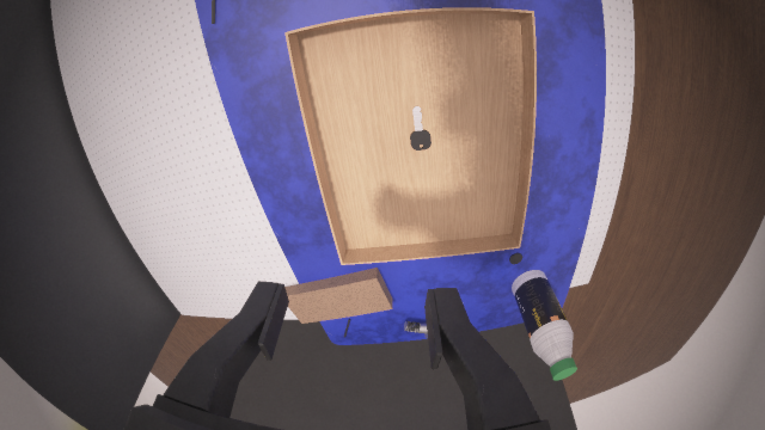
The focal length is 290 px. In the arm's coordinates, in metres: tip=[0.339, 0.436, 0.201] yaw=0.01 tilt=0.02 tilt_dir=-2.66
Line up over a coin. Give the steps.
Coin: at (515, 258)
Where the gripper would land: (377, 141)
Offset right in the picture ≈ 0.176 m
Offset up in the picture ≈ -0.142 m
Picture right, in the arm's axes = (cos(yaw), sin(yaw)) = (cos(0.01), sin(0.01)) = (1.000, 0.010)
Picture up, in the arm's axes = (-sin(yaw), cos(yaw)) = (-0.010, 1.000)
Move = offset right * picture right + offset up * picture up = 0.176 * (1.000, 0.010) + (-0.142) * (-0.010, 1.000) = (0.177, -0.140) m
New position = tip + move = (0.339, 0.436) + (0.177, -0.140) = (0.516, 0.296) m
Distance to move = sqrt(0.177^2 + (-0.140)^2) = 0.226 m
Lined up to begin with (within 0.02 m)? 0.226 >= 0.02, so no
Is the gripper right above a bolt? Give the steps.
Bolt: at (416, 327)
Where the gripper would land: (377, 141)
Offset right in the picture ≈ 0.057 m
Offset up in the picture ≈ -0.262 m
Picture right, in the arm's axes = (cos(yaw), sin(yaw)) = (cos(0.01), sin(0.01)) = (1.000, 0.010)
Picture up, in the arm's axes = (-sin(yaw), cos(yaw)) = (-0.010, 1.000)
Move = offset right * picture right + offset up * picture up = 0.057 * (1.000, 0.010) + (-0.262) * (-0.010, 1.000) = (0.060, -0.261) m
New position = tip + move = (0.339, 0.436) + (0.060, -0.261) = (0.399, 0.175) m
Distance to move = sqrt(0.060^2 + (-0.261)^2) = 0.268 m
Lined up (within 0.02 m)? 0.268 >= 0.02, so no
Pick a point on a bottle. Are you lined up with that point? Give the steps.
Bottle: at (545, 323)
Where the gripper would land: (377, 141)
Offset right in the picture ≈ 0.198 m
Offset up in the picture ≈ -0.170 m
Picture right, in the arm's axes = (cos(yaw), sin(yaw)) = (cos(0.01), sin(0.01)) = (1.000, 0.010)
Picture up, in the arm's axes = (-sin(yaw), cos(yaw)) = (-0.010, 1.000)
Move = offset right * picture right + offset up * picture up = 0.198 * (1.000, 0.010) + (-0.170) * (-0.010, 1.000) = (0.200, -0.168) m
New position = tip + move = (0.339, 0.436) + (0.200, -0.168) = (0.539, 0.268) m
Distance to move = sqrt(0.200^2 + (-0.168)^2) = 0.261 m
Lined up (within 0.02 m)? 0.261 >= 0.02, so no
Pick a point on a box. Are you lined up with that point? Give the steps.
Box: at (340, 296)
Where the gripper would land: (377, 141)
Offset right in the picture ≈ -0.047 m
Offset up in the picture ≈ -0.196 m
Picture right, in the arm's axes = (cos(yaw), sin(yaw)) = (cos(0.01), sin(0.01)) = (1.000, 0.010)
Picture up, in the arm's axes = (-sin(yaw), cos(yaw)) = (-0.010, 1.000)
Move = offset right * picture right + offset up * picture up = -0.047 * (1.000, 0.010) + (-0.196) * (-0.010, 1.000) = (-0.045, -0.196) m
New position = tip + move = (0.339, 0.436) + (-0.045, -0.196) = (0.294, 0.240) m
Distance to move = sqrt((-0.045)^2 + (-0.196)^2) = 0.201 m
Lined up (within 0.02 m)? 0.201 >= 0.02, so no
